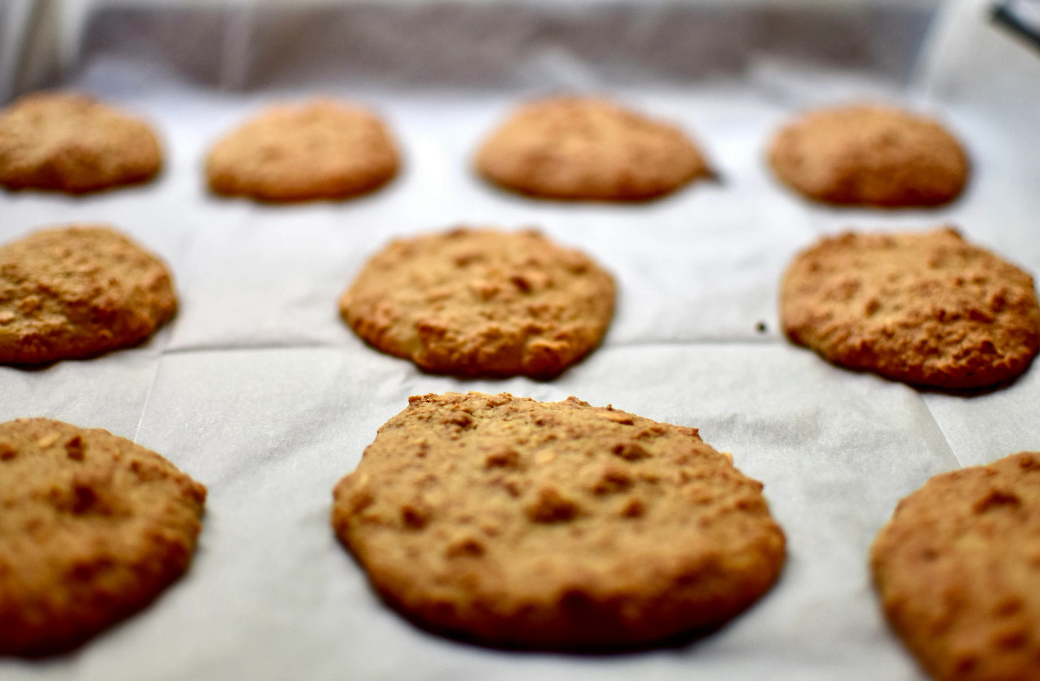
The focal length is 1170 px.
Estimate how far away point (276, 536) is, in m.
0.20
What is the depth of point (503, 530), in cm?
19.0
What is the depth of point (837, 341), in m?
0.24
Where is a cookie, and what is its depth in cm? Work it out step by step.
Location: (553, 523)
Endpoints: (335, 498), (784, 548)
Span in the image = sqrt((784 - 335)^2 + (548 - 498)^2) = 452 px
True span: about 7.4 cm
Distance = focal length * true span / span in the image = 1170 * 7.4 / 452 = 19.2 cm
